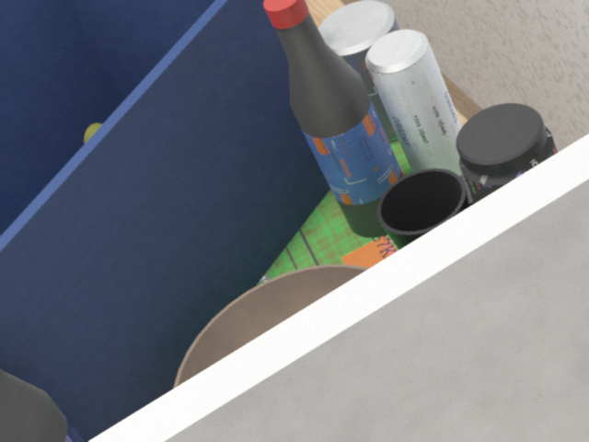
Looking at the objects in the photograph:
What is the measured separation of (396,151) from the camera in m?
1.220

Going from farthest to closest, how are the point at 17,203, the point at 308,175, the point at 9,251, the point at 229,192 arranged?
the point at 17,203 > the point at 308,175 > the point at 229,192 > the point at 9,251

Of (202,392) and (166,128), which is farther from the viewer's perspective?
(166,128)

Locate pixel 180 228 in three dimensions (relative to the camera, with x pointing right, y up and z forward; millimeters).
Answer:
(-90, -6, 1081)

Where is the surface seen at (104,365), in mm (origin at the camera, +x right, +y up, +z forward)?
(-145, -110, 1043)

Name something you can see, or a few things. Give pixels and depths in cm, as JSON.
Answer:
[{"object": "bottle", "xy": [336, 118], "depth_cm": 106.4}]

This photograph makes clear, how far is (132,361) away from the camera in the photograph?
1065 millimetres

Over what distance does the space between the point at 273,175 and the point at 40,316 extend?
0.852 feet

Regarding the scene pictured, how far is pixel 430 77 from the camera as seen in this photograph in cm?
109.6

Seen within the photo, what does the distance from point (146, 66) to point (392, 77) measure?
32.9 centimetres

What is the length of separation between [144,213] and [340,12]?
287 millimetres

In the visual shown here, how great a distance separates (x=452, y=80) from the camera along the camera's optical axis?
2.544 m

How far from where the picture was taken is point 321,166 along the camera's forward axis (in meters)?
1.114

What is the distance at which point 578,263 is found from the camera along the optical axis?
0.512 m

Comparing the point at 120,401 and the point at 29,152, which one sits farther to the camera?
the point at 29,152

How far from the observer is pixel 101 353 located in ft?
3.409

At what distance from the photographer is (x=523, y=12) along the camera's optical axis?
1950mm

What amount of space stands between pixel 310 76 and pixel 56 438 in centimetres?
33.3
